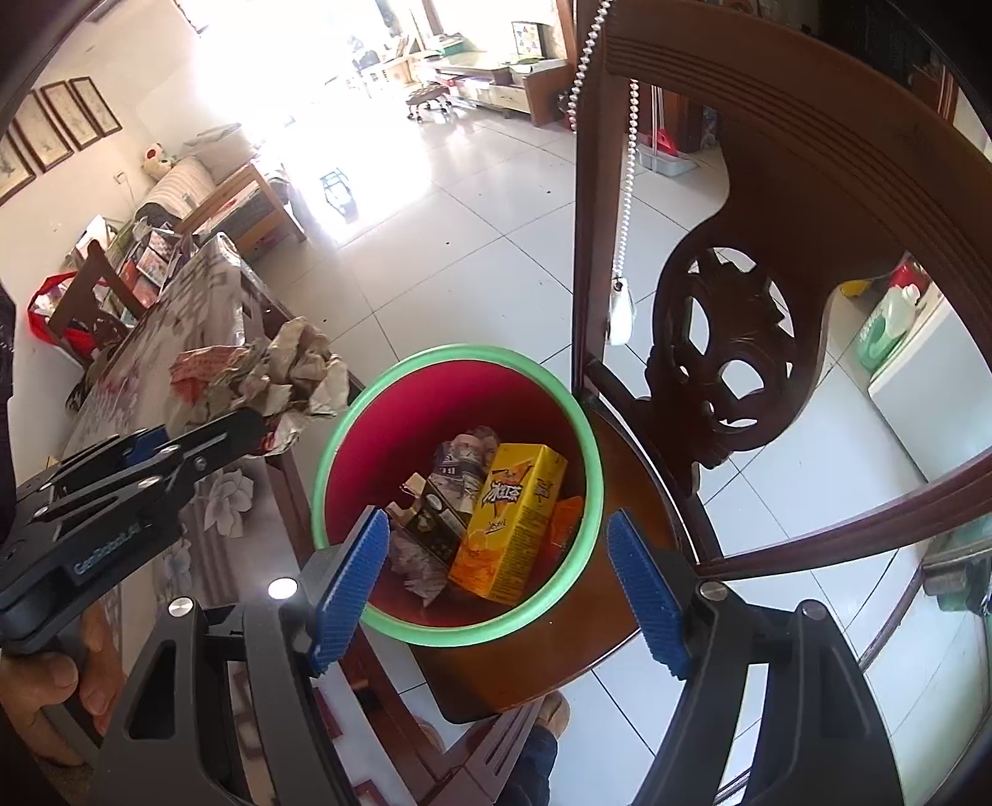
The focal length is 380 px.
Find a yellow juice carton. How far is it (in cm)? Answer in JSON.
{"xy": [515, 521], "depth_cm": 29.0}
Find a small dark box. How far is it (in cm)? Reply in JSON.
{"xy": [434, 521], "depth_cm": 34.4}
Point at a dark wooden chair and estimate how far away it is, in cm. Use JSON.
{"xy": [732, 348], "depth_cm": 24.9}
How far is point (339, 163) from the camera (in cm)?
226.5
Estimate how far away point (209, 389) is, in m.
0.134
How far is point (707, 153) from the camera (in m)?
1.438
